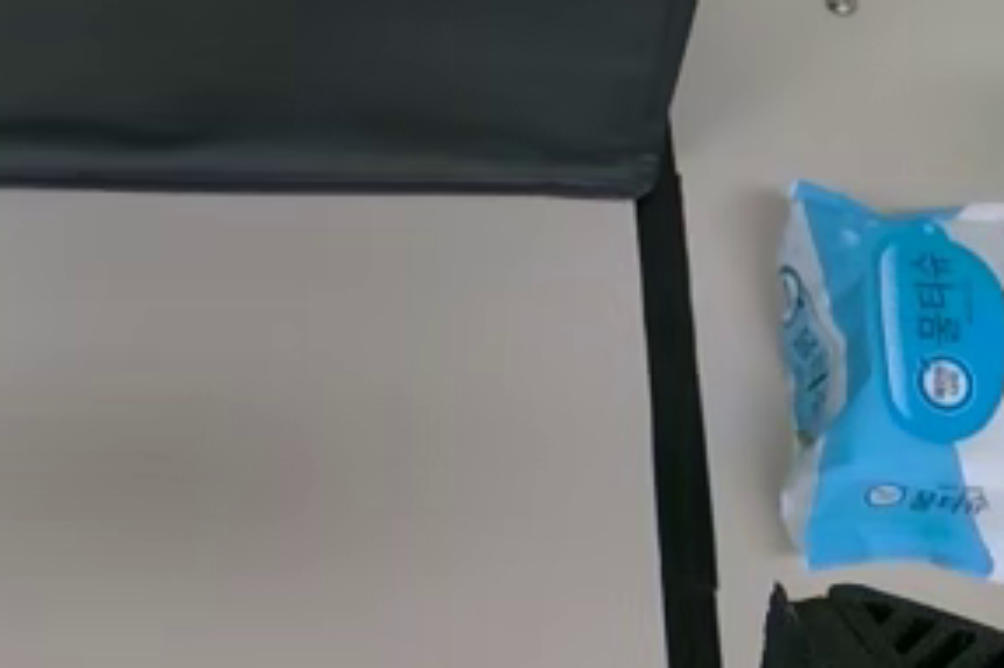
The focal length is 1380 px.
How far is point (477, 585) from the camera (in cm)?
47.2
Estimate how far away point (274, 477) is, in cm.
48.9
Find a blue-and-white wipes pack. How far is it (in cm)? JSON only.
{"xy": [925, 445], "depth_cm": 43.9}
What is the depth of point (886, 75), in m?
0.574
